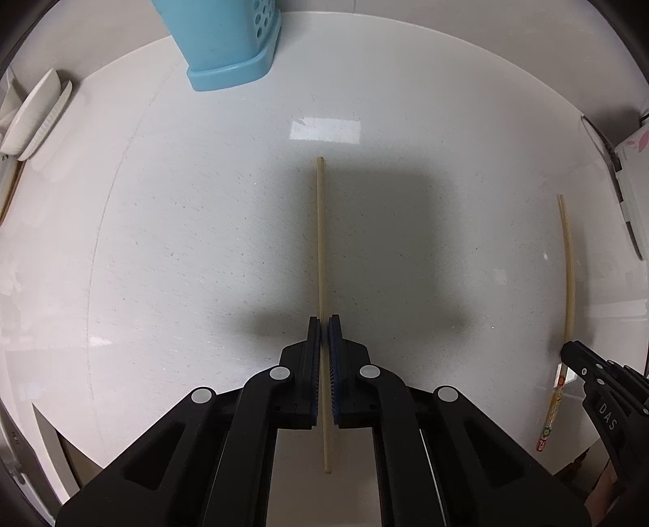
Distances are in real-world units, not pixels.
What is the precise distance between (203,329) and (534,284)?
0.236 m

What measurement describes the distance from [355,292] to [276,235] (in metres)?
0.056

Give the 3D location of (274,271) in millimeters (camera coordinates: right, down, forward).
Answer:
(-27, 3, 140)

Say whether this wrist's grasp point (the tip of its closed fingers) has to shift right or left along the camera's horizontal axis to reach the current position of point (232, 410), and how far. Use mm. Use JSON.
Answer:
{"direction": "left", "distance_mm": 29}

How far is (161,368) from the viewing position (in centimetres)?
13.0

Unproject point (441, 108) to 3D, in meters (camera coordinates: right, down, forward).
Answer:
(0.101, -0.133, 0.162)

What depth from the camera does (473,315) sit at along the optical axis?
0.137m

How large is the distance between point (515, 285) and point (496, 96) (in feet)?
0.667

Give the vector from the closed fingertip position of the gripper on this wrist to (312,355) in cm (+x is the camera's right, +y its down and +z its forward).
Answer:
(-0.3, -0.1, -4.1)

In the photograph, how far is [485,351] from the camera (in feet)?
0.438

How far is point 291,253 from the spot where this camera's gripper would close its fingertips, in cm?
4.7

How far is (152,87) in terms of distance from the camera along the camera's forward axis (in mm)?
168

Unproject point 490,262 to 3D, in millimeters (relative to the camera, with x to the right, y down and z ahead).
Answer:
(114, -3, 142)

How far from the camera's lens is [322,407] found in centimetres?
12.7

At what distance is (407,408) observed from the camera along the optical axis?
0.060 m

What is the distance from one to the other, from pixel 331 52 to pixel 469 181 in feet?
0.564

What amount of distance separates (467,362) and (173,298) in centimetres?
19.2

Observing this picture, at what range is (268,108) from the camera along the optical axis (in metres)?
0.158

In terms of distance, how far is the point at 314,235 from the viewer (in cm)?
14.4

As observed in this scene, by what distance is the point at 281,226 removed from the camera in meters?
0.144

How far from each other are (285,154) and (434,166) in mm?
102

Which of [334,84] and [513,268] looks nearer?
[513,268]

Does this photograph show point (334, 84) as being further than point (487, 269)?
Yes

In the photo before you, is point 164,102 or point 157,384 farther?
point 164,102

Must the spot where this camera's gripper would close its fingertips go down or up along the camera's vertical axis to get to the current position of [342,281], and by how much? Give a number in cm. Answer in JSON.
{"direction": "up", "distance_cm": 2.6}
